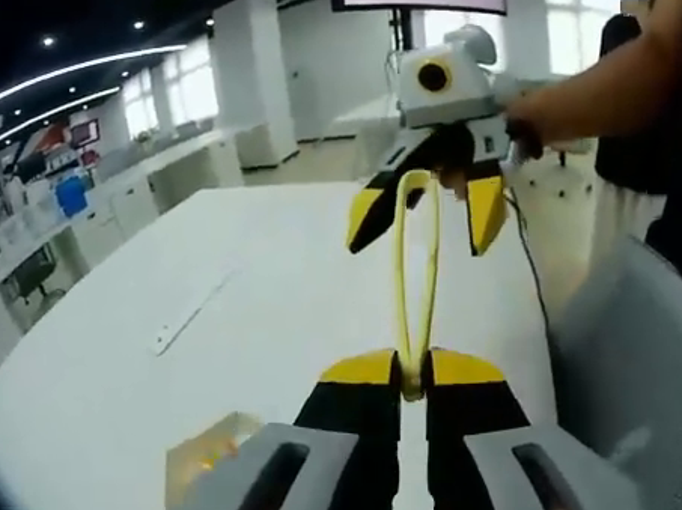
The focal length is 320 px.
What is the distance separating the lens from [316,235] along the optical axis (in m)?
0.732

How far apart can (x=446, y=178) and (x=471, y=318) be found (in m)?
0.251

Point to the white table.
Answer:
(97, 369)

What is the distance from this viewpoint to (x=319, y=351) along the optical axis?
435 mm

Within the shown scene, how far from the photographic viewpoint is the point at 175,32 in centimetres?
396.1

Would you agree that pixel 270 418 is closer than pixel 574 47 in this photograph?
Yes

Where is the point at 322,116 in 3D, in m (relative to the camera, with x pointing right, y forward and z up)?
(-0.350, 4.773, 2.192)

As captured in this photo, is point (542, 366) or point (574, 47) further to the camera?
point (574, 47)

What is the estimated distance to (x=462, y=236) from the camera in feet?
1.977

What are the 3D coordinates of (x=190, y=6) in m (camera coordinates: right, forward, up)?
(-2.498, 3.257, 3.460)

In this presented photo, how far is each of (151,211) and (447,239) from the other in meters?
2.497

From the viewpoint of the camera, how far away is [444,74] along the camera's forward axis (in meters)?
0.196

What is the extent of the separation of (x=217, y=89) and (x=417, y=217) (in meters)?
4.620

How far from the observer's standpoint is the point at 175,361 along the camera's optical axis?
455 millimetres

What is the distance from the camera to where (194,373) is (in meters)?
0.430

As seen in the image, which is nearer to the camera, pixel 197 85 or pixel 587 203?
pixel 587 203

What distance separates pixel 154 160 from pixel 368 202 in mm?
3594

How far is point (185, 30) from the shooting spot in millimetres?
4046
